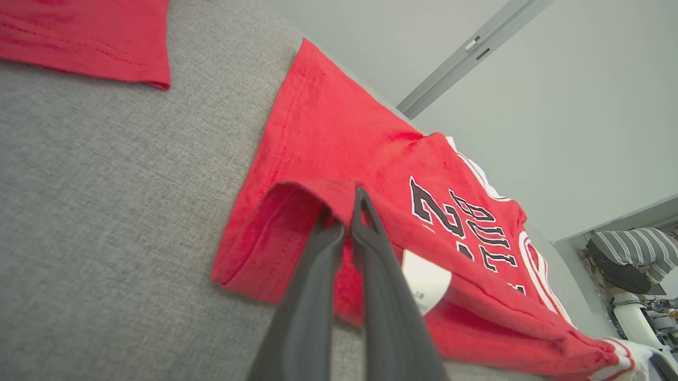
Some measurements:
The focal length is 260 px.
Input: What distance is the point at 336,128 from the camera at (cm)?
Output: 22.4 centimetres or so.
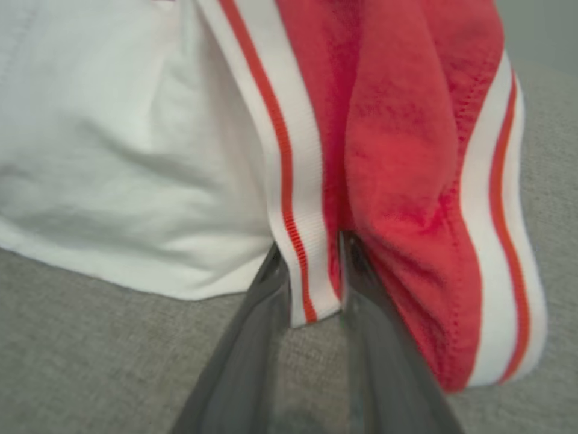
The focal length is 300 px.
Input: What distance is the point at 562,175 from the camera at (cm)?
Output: 12.4 centimetres or so.
